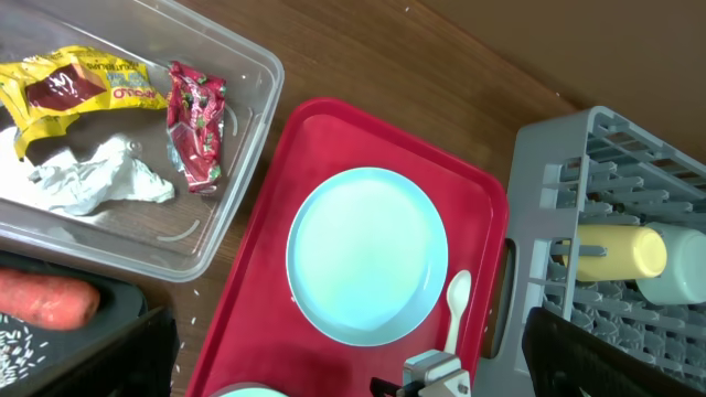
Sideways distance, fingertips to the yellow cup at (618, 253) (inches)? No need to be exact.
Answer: Roughly 12 inches to the right.
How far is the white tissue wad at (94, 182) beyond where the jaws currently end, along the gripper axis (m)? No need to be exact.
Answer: 0.20 metres.
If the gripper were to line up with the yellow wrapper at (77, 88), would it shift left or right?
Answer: Going by the photo, left.
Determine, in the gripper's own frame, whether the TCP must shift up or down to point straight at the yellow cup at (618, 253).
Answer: For pointing at the yellow cup at (618, 253), the required vertical shift in the end effector's frame is down.
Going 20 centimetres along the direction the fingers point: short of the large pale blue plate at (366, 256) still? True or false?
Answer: True.
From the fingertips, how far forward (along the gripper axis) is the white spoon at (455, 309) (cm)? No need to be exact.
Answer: About 25 centimetres along the axis.
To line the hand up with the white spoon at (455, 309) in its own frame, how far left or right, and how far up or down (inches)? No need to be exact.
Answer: Aligning the claw with the white spoon at (455, 309) in the end effector's frame takes 5 inches to the right and 9 inches down.
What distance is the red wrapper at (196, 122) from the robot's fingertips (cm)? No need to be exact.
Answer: The gap is 29 centimetres.
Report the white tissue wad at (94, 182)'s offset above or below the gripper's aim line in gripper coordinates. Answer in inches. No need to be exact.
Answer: In the gripper's frame, the vertical correction needed to align with the white tissue wad at (94, 182) is 2 inches down.
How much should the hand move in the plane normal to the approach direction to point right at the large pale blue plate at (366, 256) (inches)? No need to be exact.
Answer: Shift 1 inch to the right and 6 inches down.
